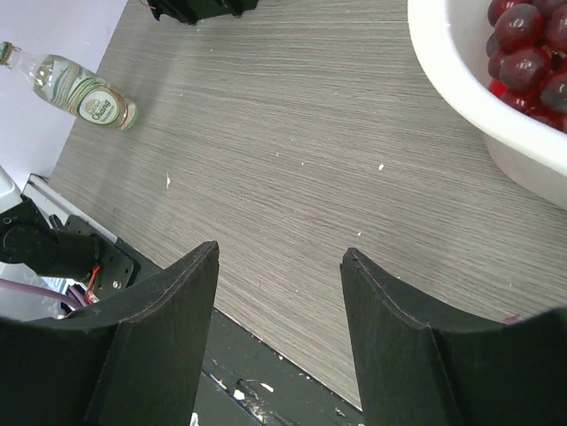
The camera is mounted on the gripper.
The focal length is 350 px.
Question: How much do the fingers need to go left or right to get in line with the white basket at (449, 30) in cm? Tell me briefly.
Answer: Just about 7.5cm to the right.

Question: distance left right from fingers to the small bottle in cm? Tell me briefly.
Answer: Just about 28.8cm to the left.

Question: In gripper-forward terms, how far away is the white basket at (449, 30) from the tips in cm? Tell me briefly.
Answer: Roughly 7.7cm ahead of the tips.

